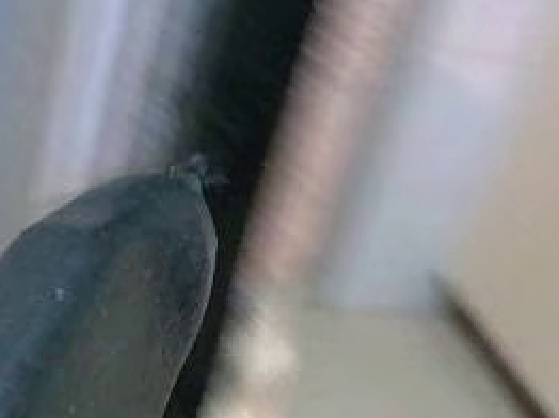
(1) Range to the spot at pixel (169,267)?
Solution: About 90 mm
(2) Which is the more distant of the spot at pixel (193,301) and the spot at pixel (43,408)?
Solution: The spot at pixel (193,301)
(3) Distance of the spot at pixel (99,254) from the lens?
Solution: About 76 mm
